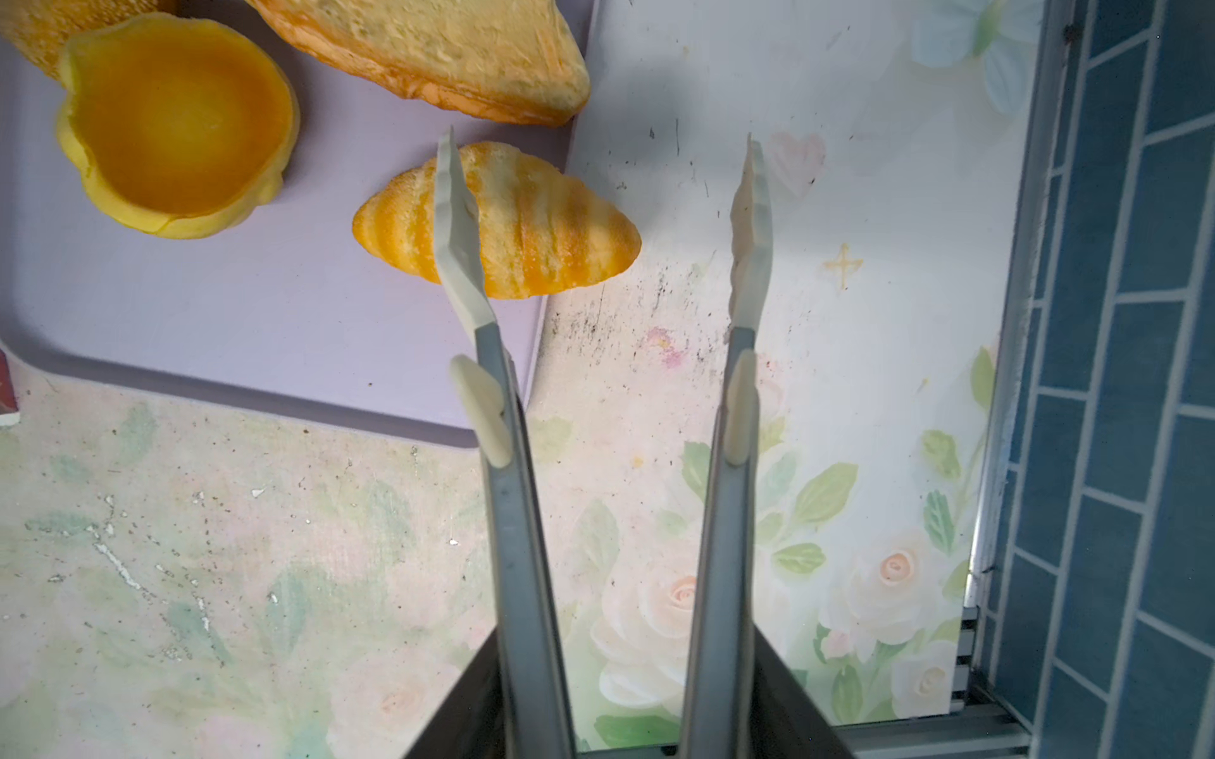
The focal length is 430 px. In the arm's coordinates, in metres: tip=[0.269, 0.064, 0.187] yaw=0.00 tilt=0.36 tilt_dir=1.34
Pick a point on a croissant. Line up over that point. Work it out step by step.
Croissant: at (546, 223)
Where the gripper would land: (589, 447)
Error right in the picture ≈ -0.021 m
Error up in the picture ≈ 0.112 m
Picture right, in the arm's axes = (cos(yaw), sin(yaw)) = (cos(0.00), sin(0.00)) = (1.000, 0.000)
Picture up, in the arm's axes = (-sin(yaw), cos(yaw)) = (0.000, 1.000)
Move = error right × picture right + error up × picture up = -0.021 × (1.000, 0.000) + 0.112 × (0.000, 1.000) = (-0.021, 0.112) m
Target = tip + move = (0.269, 0.064) + (-0.021, 0.112) = (0.248, 0.176) m
Length of the move = √((-0.021)² + 0.112²) = 0.114 m
Lined up to begin with (within 0.02 m)? 0.114 ≥ 0.02, so no
